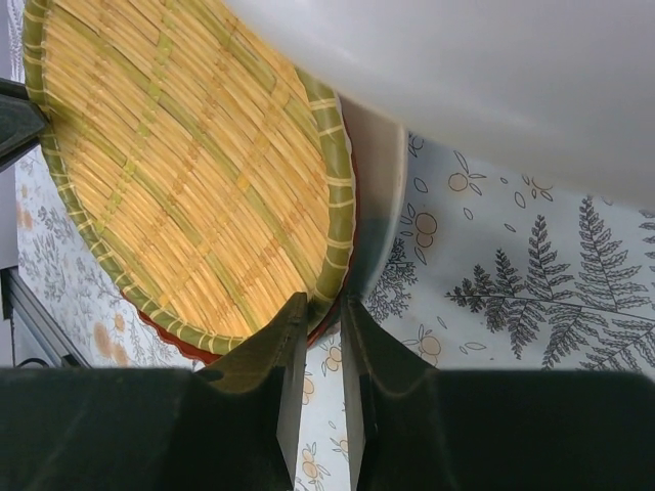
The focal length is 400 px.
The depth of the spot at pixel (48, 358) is twenty-two inches.
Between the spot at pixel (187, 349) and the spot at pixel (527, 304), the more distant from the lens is the spot at pixel (187, 349).
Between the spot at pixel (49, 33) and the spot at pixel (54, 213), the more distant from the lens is the spot at pixel (54, 213).
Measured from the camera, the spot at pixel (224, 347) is seven inches away.
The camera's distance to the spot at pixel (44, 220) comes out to nineteen inches.
